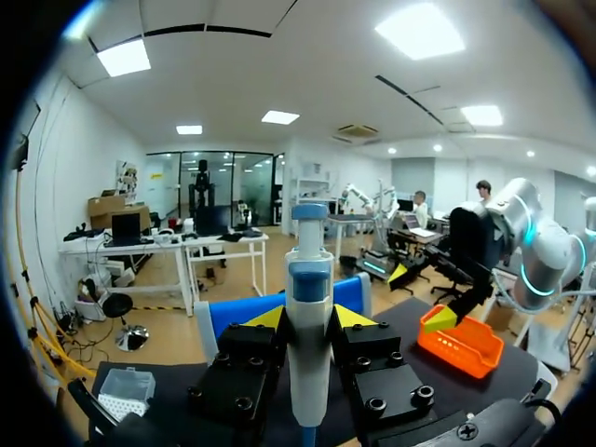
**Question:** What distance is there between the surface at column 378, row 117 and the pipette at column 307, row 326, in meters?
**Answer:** 3.76 m

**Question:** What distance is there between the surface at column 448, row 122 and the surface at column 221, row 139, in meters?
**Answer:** 5.33 m

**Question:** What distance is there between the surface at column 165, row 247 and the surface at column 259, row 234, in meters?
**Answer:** 0.90 m

